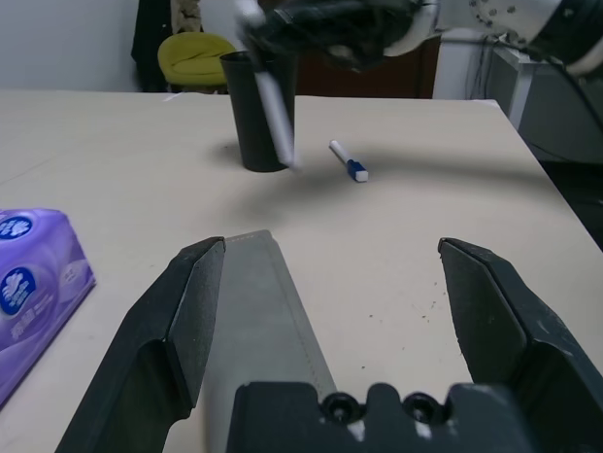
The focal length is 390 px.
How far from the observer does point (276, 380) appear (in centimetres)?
17.0

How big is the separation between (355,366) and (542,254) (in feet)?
0.584

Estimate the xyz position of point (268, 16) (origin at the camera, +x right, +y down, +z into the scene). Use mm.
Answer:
(-24, -151, 271)

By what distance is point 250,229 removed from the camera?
32.9 centimetres

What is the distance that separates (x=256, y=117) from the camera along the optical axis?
1.286ft

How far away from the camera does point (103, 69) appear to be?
191.4 centimetres

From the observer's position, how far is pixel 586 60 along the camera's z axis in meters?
0.292

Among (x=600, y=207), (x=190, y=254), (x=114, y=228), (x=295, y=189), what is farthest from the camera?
(x=600, y=207)

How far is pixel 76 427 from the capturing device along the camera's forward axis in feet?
0.203

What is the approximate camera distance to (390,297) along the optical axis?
0.251 meters

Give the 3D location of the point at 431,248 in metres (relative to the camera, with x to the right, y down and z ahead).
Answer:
(0.101, 0.017, 0.295)

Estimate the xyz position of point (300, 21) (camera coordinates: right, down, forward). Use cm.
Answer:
(-0.1, -14.5, 26.7)

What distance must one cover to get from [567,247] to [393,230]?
0.430 ft

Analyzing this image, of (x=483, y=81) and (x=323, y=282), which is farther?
(x=483, y=81)

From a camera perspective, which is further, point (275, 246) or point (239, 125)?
point (239, 125)

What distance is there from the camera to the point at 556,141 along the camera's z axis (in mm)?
1985

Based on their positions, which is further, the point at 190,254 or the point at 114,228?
the point at 114,228

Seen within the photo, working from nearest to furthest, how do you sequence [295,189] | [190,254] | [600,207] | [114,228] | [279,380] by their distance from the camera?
[190,254]
[279,380]
[114,228]
[295,189]
[600,207]

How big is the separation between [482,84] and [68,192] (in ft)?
6.659

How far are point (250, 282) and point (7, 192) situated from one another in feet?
1.143

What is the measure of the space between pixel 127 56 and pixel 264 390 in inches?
94.82

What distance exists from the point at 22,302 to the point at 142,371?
0.177 metres

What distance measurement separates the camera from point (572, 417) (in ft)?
0.223
